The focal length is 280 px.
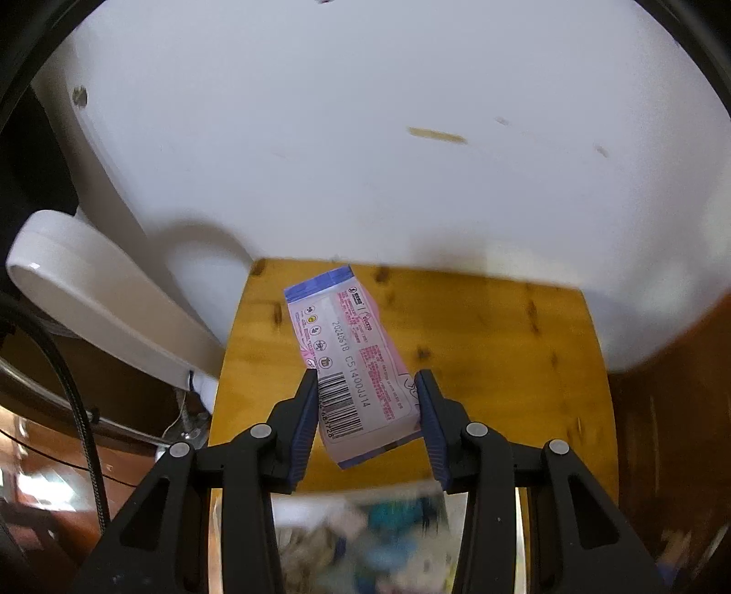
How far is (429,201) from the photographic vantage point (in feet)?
1.12

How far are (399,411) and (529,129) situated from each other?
0.32m

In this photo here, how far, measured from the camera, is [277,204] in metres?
0.35

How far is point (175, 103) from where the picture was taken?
0.675ft

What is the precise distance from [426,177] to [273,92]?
0.20m

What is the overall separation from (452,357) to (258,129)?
38.9 cm

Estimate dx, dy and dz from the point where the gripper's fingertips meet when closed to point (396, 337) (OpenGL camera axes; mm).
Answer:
(45, -14, -269)

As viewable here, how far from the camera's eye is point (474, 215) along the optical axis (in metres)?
0.35

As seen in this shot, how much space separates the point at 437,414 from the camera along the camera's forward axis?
86 millimetres

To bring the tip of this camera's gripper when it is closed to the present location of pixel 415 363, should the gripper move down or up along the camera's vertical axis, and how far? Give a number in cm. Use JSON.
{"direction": "down", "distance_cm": 4.8}

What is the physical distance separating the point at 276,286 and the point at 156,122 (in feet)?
1.03

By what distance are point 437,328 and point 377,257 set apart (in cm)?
14.4

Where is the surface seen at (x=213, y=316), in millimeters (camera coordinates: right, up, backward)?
(-371, -31, -618)

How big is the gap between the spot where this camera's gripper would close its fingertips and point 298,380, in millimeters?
255

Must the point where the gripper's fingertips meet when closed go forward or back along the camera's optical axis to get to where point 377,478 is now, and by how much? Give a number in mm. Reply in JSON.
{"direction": "forward", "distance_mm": 165}

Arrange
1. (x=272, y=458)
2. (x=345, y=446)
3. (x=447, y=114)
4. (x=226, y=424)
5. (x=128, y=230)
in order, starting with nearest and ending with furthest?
(x=272, y=458), (x=345, y=446), (x=447, y=114), (x=226, y=424), (x=128, y=230)

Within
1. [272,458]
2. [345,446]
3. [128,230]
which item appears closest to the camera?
[272,458]

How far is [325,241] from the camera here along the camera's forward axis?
409mm

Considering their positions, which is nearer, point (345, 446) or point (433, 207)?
point (345, 446)

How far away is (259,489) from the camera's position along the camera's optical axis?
0.05m

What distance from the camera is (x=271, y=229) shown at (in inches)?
15.29

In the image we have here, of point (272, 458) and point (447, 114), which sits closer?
point (272, 458)

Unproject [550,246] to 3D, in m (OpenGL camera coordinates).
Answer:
(0.307, 0.095, -0.386)

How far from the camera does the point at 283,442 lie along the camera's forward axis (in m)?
0.07

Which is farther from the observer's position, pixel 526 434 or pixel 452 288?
pixel 452 288

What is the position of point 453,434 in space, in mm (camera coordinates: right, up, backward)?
(27, -40, -77)

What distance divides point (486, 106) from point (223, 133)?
295 millimetres
